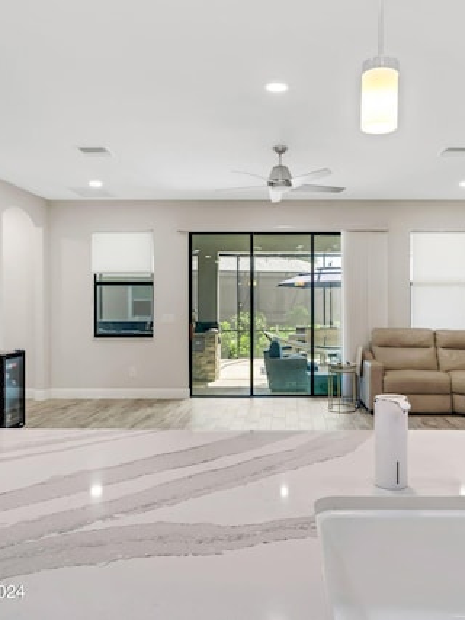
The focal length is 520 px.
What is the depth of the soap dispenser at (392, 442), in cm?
103.4
